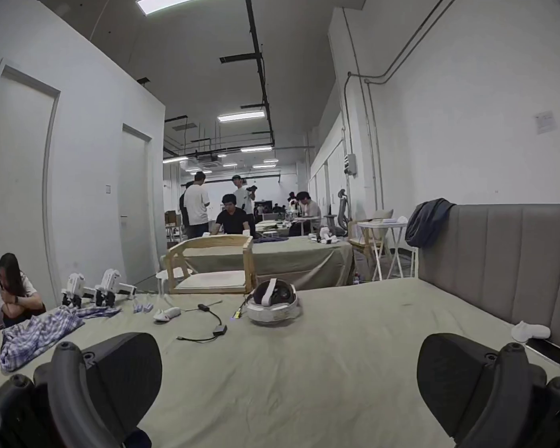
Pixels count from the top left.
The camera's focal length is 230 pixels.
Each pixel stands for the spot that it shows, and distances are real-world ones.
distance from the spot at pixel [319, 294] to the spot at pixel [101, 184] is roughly 275 centimetres
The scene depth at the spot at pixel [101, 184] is 219 centimetres.
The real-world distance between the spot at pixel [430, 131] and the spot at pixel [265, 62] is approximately 484 centimetres.
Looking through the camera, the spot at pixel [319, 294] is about 102 centimetres away.
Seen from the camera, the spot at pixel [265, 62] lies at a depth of 517 centimetres.
